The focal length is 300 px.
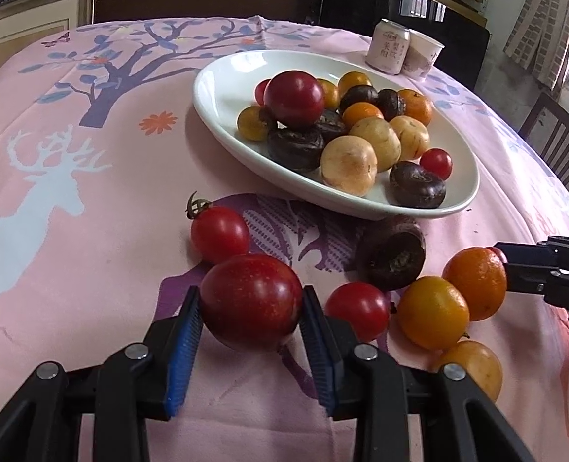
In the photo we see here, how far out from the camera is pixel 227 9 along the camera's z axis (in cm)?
90.9

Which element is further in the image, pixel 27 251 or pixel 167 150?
pixel 167 150

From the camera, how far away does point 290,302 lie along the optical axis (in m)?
0.104

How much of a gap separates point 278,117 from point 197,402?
0.559 ft

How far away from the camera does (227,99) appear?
24.3 cm

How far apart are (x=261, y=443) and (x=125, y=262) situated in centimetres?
11.1

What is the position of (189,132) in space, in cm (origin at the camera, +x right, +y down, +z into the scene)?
(-7.3, -7.7, 22.1)

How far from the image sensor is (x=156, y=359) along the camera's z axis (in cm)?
7.4

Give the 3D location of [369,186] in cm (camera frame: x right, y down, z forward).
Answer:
(5.3, -2.7, 18.3)

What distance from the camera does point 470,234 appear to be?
22.1 centimetres

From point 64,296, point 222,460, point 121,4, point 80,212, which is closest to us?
point 222,460

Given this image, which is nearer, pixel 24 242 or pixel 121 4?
pixel 24 242

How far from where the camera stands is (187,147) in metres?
0.210

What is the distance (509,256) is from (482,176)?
0.421ft

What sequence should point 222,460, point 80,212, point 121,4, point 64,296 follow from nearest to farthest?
point 222,460 → point 64,296 → point 80,212 → point 121,4

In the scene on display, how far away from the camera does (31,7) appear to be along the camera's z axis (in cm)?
57.7

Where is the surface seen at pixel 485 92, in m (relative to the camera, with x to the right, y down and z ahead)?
(1.164, -0.754, 1.309)

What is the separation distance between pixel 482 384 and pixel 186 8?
1252 mm

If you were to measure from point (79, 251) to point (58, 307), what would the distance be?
35 millimetres

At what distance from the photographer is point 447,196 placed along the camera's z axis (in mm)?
212

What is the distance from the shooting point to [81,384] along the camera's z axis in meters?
0.061

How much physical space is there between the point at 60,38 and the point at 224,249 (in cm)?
56.2
